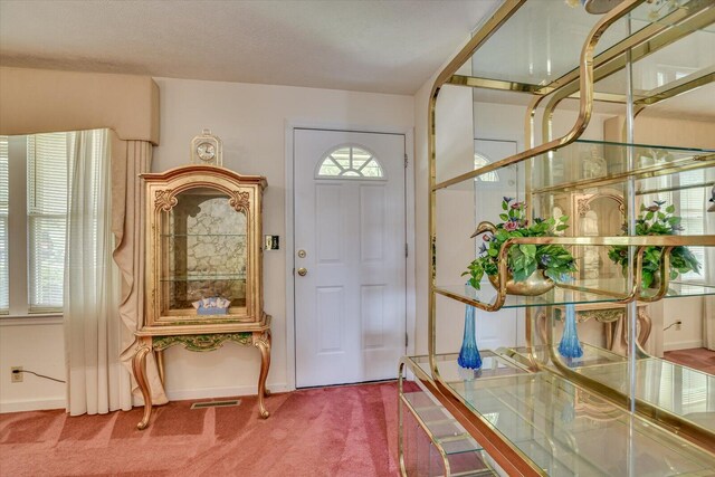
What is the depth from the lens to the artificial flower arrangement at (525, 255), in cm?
103.3
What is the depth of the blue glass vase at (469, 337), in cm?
134.4
